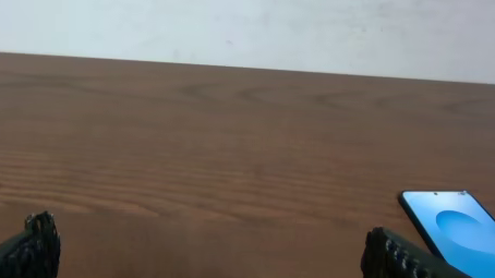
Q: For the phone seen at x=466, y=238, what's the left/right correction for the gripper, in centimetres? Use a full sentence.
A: The side offset from the fingertips to the phone seen at x=466, y=238 works out to 22.5 cm right.
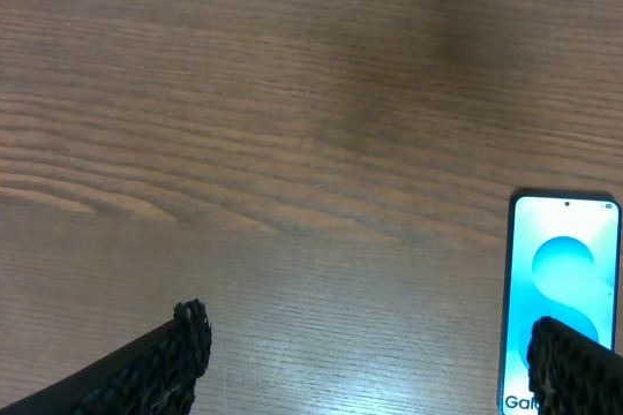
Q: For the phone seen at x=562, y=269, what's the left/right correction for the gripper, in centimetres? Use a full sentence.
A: The side offset from the fingertips to the phone seen at x=562, y=269 works out to 13.4 cm right.
